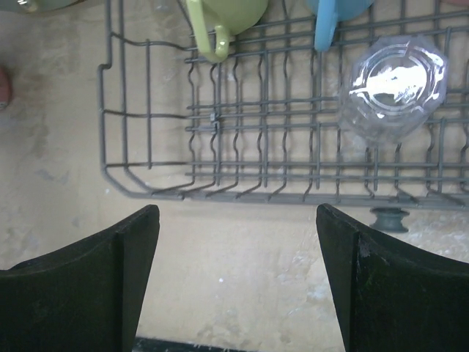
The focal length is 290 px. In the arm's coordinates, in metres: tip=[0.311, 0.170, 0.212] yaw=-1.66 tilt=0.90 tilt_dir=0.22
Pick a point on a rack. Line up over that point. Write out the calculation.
Rack: at (256, 132)
Spot straight below the gripper: (298, 184)
Error right in the picture ≈ -0.049 m
Error up in the picture ≈ 0.062 m
Picture right, in the arm's axes = (cos(yaw), sin(yaw)) = (cos(-1.66), sin(-1.66)) = (-0.089, -0.996)
Picture up, in the arm's axes = (-sin(yaw), cos(yaw)) = (0.996, -0.089)
Move = error right × picture right + error up × picture up = -0.049 × (-0.089, -0.996) + 0.062 × (0.996, -0.089) = (0.066, 0.043) m
Goal = tip + move = (0.311, 0.170) + (0.066, 0.043) = (0.377, 0.213) m
Length of the move = √(0.066² + 0.043²) = 0.079 m
Lined up to begin with (within 0.02 m)? 0.079 ≥ 0.02, so no
